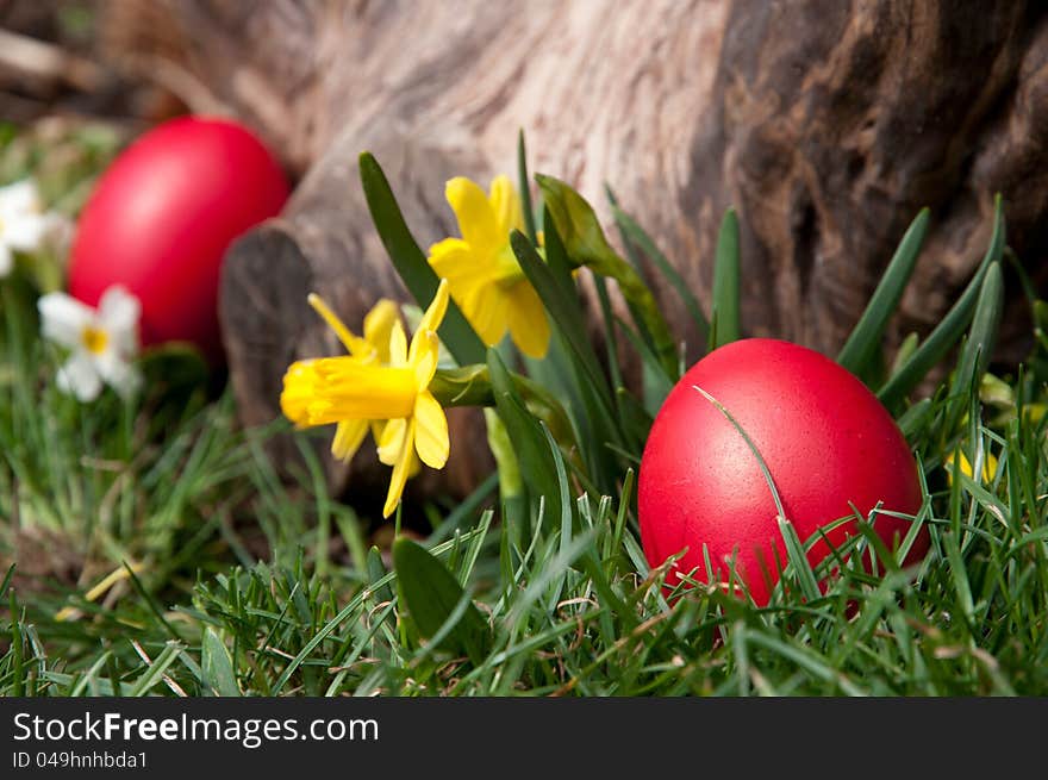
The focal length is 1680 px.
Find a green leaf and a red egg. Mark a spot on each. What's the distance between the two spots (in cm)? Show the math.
Green leaf: pixel (415, 261), depth: about 30.4 cm
Red egg: pixel (796, 450), depth: about 27.4 cm
Offset across the image: about 7.2 cm
Depth offset = 30.4 - 27.4 = 3.0 cm
Straight-line distance = sqrt(offset across the image^2 + depth offset^2) = sqrt(7.2^2 + 3.0^2) = 7.8 cm
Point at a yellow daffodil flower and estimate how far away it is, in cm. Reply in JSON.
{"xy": [379, 397], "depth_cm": 28.9}
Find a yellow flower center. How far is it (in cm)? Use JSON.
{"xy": [349, 392], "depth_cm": 28.8}
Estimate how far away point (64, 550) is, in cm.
38.2
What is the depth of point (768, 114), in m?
0.332
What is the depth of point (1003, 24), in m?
0.304
